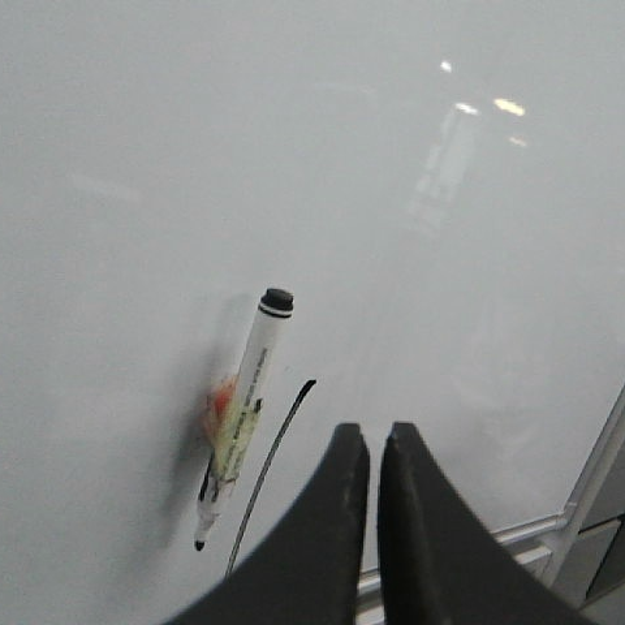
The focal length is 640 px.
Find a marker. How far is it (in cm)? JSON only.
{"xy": [231, 439], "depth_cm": 30.4}
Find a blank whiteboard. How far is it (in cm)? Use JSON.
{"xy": [477, 185], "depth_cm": 37.3}
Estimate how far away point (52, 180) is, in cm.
22.1
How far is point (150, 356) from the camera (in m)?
0.28
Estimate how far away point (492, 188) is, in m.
0.38
